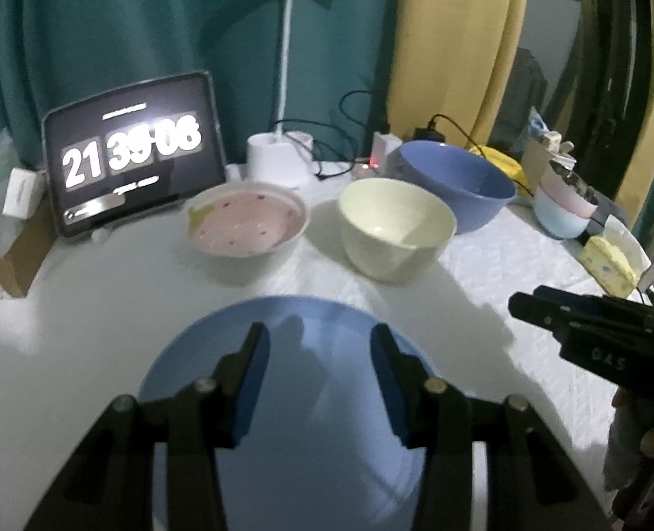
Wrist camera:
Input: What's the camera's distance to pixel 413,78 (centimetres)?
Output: Around 35.9 centimetres
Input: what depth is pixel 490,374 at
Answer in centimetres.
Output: Around 21.1 centimetres
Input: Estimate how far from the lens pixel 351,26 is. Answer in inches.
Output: Around 12.1 inches
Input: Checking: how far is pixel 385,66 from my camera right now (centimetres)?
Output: Around 38.0 centimetres
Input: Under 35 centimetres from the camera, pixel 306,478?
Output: Yes
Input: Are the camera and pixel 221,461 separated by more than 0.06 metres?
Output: Yes
